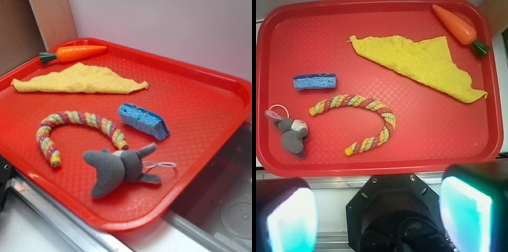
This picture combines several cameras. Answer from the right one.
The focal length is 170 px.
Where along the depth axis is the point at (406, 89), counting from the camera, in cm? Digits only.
30.0
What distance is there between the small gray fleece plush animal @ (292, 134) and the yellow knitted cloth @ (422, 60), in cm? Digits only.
24.1
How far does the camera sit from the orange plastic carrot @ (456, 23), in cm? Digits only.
29.6
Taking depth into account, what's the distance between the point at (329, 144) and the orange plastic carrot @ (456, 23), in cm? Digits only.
30.5
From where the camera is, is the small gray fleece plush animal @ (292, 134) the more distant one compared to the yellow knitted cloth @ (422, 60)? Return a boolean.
false
